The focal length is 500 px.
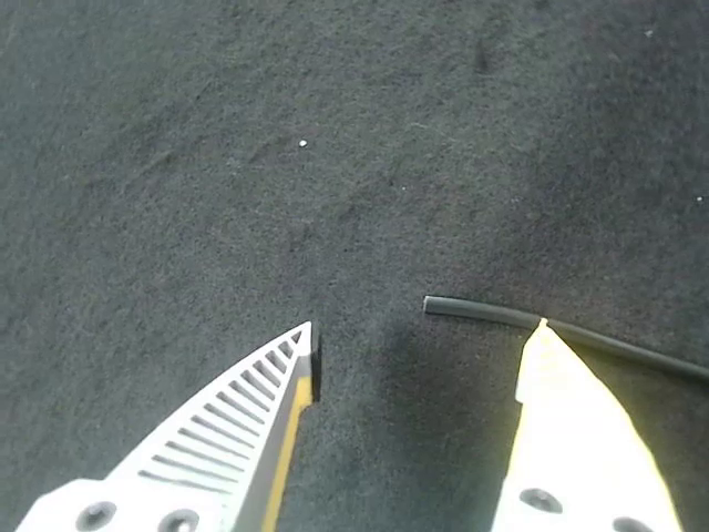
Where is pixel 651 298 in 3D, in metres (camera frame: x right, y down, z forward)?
(0.089, 0.010, 0.151)

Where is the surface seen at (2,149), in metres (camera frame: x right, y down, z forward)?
(-0.185, -0.061, 0.263)

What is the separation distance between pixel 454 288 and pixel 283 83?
11.5cm

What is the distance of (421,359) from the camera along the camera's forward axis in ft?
0.55

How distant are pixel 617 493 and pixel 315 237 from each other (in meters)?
0.13

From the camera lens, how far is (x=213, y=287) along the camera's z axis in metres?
0.20

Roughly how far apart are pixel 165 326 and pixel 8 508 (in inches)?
4.12

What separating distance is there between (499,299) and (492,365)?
2.1cm

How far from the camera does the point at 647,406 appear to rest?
14.5cm

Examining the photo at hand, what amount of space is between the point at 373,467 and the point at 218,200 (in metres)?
0.12

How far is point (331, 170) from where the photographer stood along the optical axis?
0.20 metres

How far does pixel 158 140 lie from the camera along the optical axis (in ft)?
0.74

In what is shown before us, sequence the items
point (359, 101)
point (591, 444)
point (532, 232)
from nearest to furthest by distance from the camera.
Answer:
point (591, 444)
point (532, 232)
point (359, 101)

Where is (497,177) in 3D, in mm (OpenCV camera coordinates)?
(50, -30, 175)

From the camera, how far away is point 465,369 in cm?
16.3

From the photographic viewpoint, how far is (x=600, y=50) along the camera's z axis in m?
0.17

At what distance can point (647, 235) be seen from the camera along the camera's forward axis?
15.6 centimetres

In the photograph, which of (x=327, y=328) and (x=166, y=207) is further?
(x=166, y=207)

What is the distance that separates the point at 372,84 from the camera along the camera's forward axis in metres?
0.20

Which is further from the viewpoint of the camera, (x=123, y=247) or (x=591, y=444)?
(x=123, y=247)

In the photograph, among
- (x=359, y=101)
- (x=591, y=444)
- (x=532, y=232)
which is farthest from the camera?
(x=359, y=101)

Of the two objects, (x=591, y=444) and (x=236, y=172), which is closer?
(x=591, y=444)

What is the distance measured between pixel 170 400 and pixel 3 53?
234 mm
